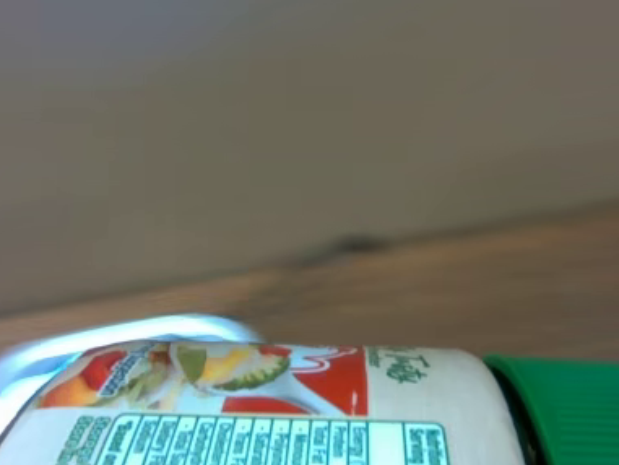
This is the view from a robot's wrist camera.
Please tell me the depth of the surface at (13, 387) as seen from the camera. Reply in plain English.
Looking through the camera, the surface at (13, 387) is about 7.1 inches away.

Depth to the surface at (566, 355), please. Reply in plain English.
The distance between the lens and the surface at (566, 355) is 10.4 inches.

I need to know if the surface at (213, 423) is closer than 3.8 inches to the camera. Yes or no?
yes

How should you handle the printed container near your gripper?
Grip it gently but firmly around its body and keep it upright in case it is open or could leak.

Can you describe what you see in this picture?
A whitish container with green print and pictures of food is seen up close at the bottom, with a green ridged part to its right and a blurred grey and brown background behind it.

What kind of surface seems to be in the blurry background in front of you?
A brown, wood-like surface

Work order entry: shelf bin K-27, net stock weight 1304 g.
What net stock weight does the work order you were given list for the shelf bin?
The work order lists a net stock weight of 1304 g.

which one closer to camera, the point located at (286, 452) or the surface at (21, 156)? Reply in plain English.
Of the surface at (21, 156) and the point located at (286, 452), the one nearer the lens is the point located at (286, 452).

